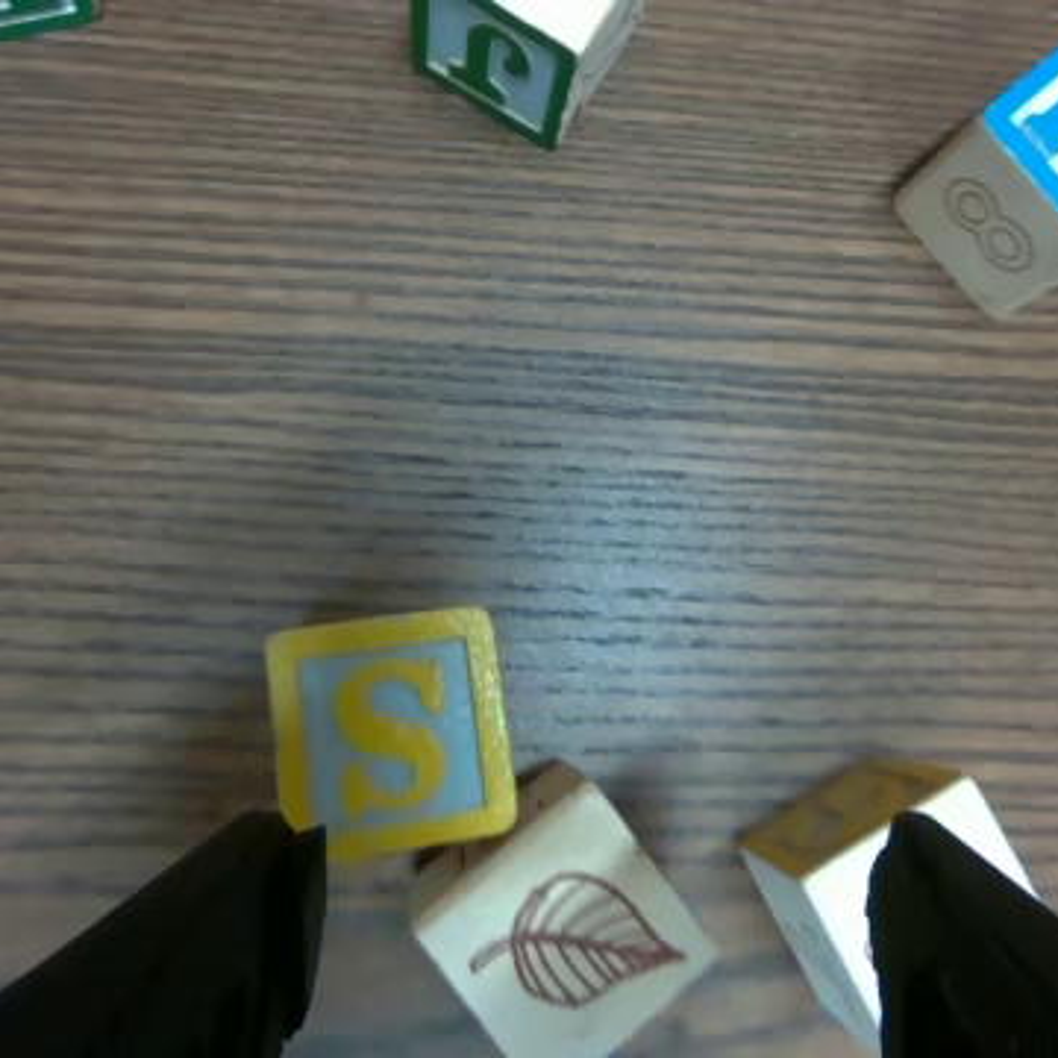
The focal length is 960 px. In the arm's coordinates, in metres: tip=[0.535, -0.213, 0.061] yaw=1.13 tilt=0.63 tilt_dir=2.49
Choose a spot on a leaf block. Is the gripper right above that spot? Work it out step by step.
Leaf block: pixel (559, 938)
Going straight down, the gripper lands at: (524, 826)
Error right in the picture ~ 0.005 m
Error up in the picture ~ -0.014 m
Picture right, in the arm's axes = (cos(yaw), sin(yaw)) = (cos(1.13), sin(1.13)) = (0.427, 0.904)
Picture up, in the arm's axes = (-sin(yaw), cos(yaw)) = (-0.904, 0.427)
Move = error right * picture right + error up * picture up = 0.005 * (0.427, 0.904) + (-0.014) * (-0.904, 0.427) = (0.015, -0.001) m
New position = tip + move = (0.535, -0.213) + (0.015, -0.001) = (0.550, -0.214) m
Length of the move = sqrt(0.015**2 + (-0.001)**2) = 0.015 m
Lined up (within 0.02 m)? 0.015 < 0.02, so yes
